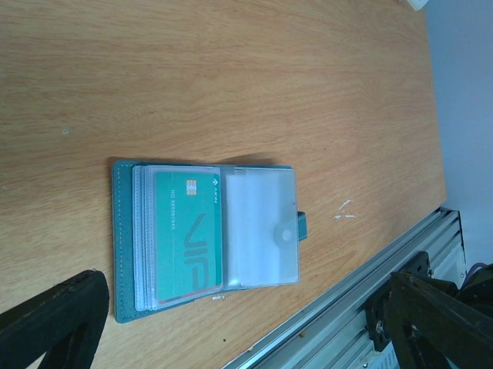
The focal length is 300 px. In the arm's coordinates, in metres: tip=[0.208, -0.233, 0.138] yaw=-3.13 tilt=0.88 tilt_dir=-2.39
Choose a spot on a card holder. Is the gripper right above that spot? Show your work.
Card holder: pixel (254, 227)
Where the gripper would land: (115, 248)
Error right in the image ≈ 0.104 m
Error up in the image ≈ 0.012 m
Image right, in the arm's axes = (cos(yaw), sin(yaw)) = (cos(-3.13), sin(-3.13)) = (-1.000, -0.012)
Image up, in the arm's axes = (-sin(yaw), cos(yaw)) = (0.012, -1.000)
Move = error right × image right + error up × image up = 0.104 × (-1.000, -0.012) + 0.012 × (0.012, -1.000) = (-0.104, -0.013) m
New position = tip + move = (0.208, -0.233) + (-0.104, -0.013) = (0.104, -0.246) m
Length of the move = √((-0.104)² + (-0.013)²) = 0.105 m
Lined up (within 0.02 m)? 0.105 ≥ 0.02, so no
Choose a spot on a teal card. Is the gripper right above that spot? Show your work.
Teal card: pixel (189, 238)
Where the gripper would land: (115, 248)
Error right in the image ≈ 0.048 m
Error up in the image ≈ 0.004 m
Image right, in the arm's axes = (cos(yaw), sin(yaw)) = (cos(-3.13), sin(-3.13)) = (-1.000, -0.012)
Image up, in the arm's axes = (-sin(yaw), cos(yaw)) = (0.012, -1.000)
Move = error right × image right + error up × image up = 0.048 × (-1.000, -0.012) + 0.004 × (0.012, -1.000) = (-0.048, -0.005) m
New position = tip + move = (0.208, -0.233) + (-0.048, -0.005) = (0.160, -0.238) m
Length of the move = √((-0.048)² + (-0.005)²) = 0.048 m
Lined up (within 0.02 m)? 0.048 ≥ 0.02, so no
